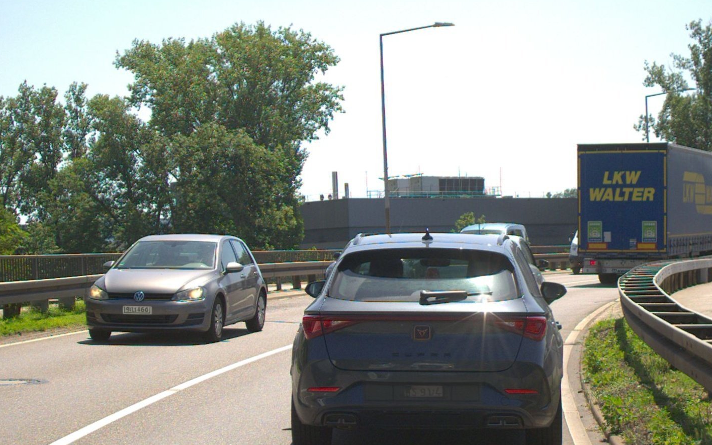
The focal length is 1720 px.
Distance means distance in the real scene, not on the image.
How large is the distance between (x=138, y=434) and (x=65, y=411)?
182cm

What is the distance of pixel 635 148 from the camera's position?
48358 millimetres

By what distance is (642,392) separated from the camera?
1374 centimetres

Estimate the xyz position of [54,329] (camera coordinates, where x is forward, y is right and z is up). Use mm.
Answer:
(24267, -4259, -1492)

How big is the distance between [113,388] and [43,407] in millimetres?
1723

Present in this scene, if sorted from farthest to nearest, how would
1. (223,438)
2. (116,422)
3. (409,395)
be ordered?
(116,422), (223,438), (409,395)

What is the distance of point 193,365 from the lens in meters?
18.8

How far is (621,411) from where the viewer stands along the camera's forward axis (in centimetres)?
1201

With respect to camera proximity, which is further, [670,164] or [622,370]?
[670,164]

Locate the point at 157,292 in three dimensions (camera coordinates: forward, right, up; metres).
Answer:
(22.92, -2.64, -0.93)

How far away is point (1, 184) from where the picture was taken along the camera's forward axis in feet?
106

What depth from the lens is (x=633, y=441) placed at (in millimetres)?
11540

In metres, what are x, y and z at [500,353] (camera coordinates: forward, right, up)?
(9.88, 0.83, -0.74)

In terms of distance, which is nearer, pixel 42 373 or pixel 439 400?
pixel 439 400

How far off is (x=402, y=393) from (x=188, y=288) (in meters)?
13.3

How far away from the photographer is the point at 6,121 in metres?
32.6

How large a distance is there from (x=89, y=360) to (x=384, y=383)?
9.94 m

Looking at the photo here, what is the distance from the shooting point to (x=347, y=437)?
10245 millimetres

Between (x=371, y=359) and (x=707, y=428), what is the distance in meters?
2.29

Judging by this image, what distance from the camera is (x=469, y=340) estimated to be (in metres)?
9.87

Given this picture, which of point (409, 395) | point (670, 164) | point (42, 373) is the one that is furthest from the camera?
point (670, 164)

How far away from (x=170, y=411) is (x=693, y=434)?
4.90m

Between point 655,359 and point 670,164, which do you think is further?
point 670,164
